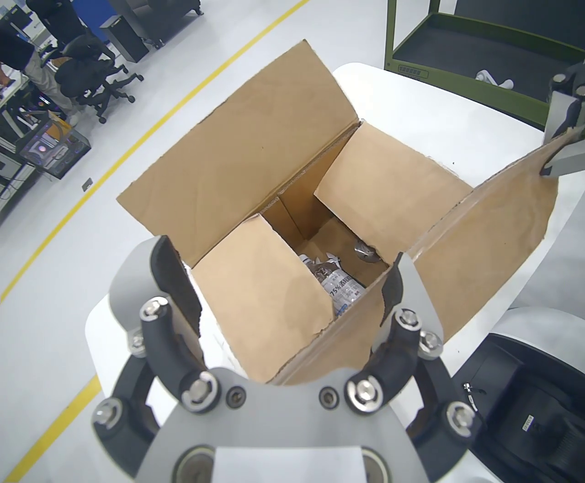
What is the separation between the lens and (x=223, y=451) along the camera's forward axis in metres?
0.048

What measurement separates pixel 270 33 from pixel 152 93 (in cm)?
128.5

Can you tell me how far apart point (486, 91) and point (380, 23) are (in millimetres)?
1573

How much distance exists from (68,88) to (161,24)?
4.489 ft

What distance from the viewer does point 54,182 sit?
2.048 m

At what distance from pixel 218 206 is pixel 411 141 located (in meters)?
0.416

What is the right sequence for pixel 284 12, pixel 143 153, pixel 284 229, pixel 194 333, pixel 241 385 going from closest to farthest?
pixel 241 385 < pixel 194 333 < pixel 284 229 < pixel 143 153 < pixel 284 12

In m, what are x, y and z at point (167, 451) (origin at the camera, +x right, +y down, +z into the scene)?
(-0.028, 0.049, 0.048)

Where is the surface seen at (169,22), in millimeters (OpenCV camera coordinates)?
(-1396, -2666, 2417)

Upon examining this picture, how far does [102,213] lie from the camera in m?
1.640

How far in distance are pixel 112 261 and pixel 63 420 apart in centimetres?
96.5

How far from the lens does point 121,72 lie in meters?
2.516

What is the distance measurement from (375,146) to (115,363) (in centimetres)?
64.9

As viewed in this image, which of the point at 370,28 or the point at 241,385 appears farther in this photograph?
the point at 370,28

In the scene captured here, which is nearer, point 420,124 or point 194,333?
point 194,333

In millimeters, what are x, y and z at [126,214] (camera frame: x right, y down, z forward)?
(-1153, -210, 1552)

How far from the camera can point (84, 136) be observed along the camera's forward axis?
220.6 centimetres

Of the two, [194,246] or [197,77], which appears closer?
[194,246]

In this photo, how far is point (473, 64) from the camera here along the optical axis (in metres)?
0.668

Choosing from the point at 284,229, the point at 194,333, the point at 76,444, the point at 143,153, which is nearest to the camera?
the point at 194,333

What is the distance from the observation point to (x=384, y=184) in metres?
0.278

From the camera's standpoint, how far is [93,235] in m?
1.579

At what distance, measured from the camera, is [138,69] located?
2.442 m
